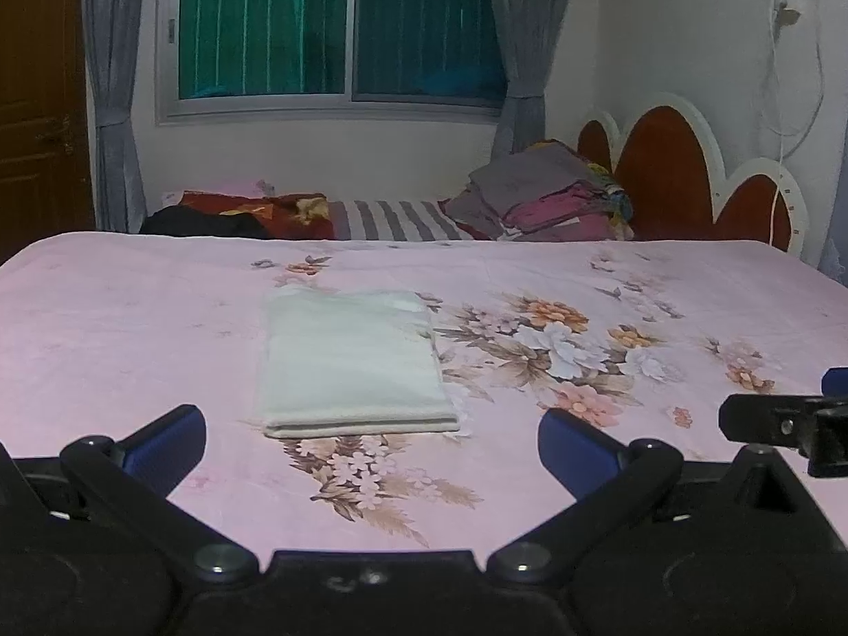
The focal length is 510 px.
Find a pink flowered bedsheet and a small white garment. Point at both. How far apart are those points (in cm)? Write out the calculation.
Pink flowered bedsheet: at (90, 333), depth ≈ 56.2 cm
Small white garment: at (350, 364), depth ≈ 51.1 cm
Offset in the image plane ≈ 32.9 cm
Depth offset = 56.2 - 51.1 = 5.1 cm
Distance = √(offset in the image plane² + depth offset²) = √(32.9² + 5.1²) = 33.3 cm
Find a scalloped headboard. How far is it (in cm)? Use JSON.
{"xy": [666, 162], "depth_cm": 160.6}
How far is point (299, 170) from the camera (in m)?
2.21
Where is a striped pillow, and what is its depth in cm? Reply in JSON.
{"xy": [357, 221], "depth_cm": 199.2}
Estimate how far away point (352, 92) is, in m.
2.17
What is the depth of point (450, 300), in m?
0.72
